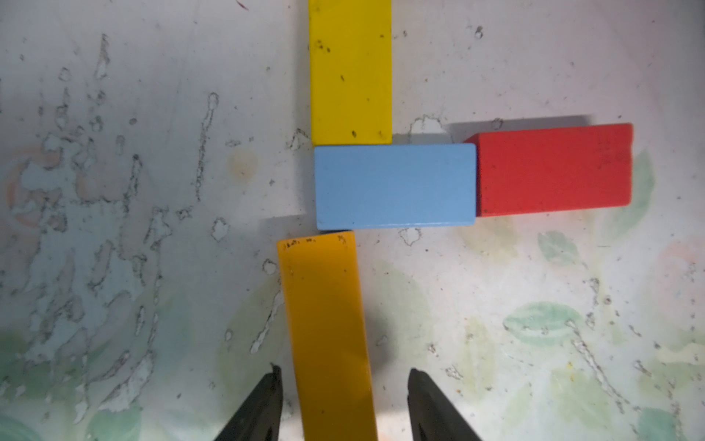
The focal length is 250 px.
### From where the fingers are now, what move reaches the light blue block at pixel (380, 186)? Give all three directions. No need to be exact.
Right: 1cm / up: 6cm / forward: 2cm.

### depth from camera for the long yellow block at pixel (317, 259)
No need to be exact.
9cm.

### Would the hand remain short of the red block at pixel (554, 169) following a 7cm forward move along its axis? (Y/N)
N.

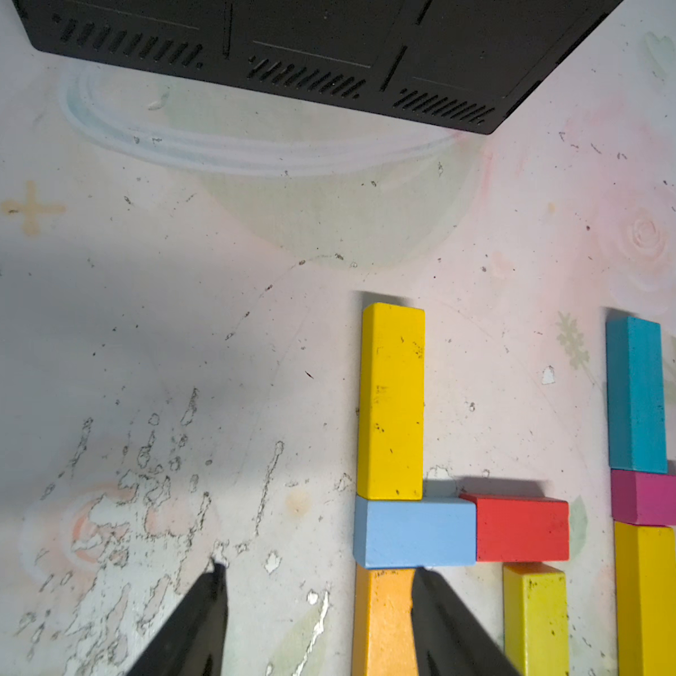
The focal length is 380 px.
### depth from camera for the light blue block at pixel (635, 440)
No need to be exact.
23cm.

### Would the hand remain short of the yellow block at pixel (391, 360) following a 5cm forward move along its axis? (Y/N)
Y.

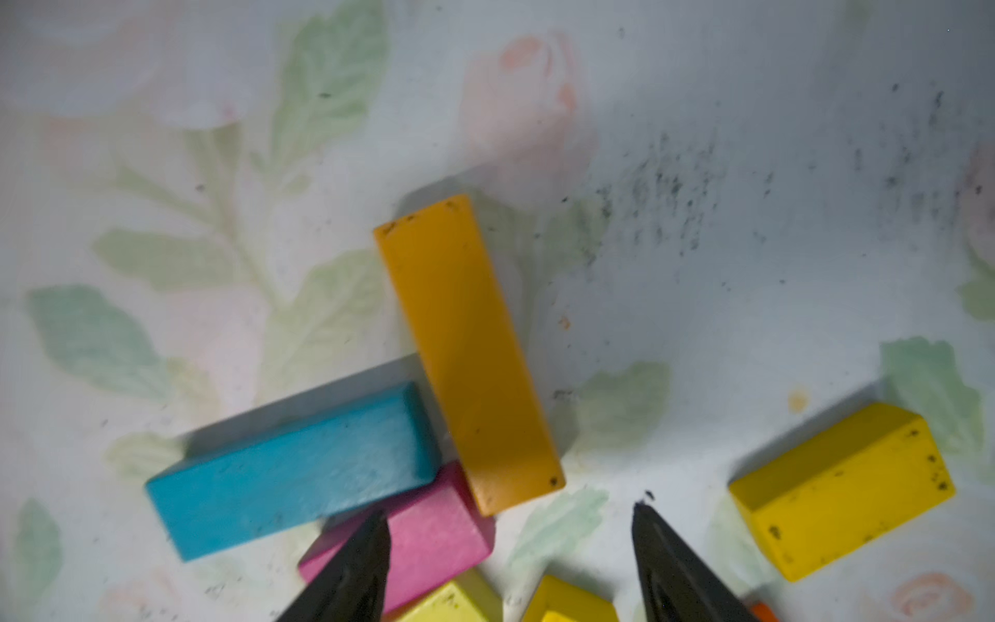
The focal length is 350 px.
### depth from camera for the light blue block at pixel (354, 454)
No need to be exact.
11cm.

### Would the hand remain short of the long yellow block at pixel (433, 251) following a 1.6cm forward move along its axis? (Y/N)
Y.

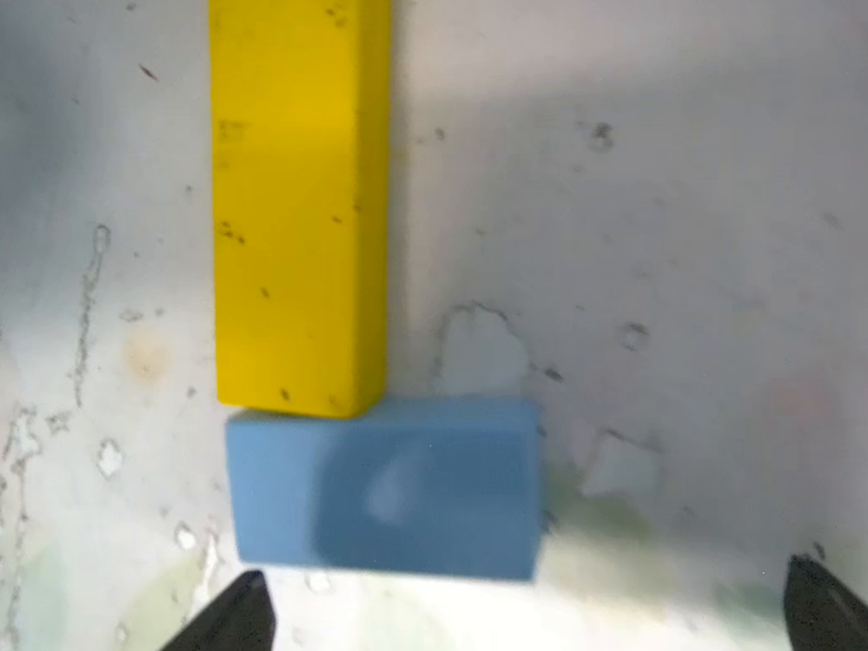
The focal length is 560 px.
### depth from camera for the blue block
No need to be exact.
10cm.

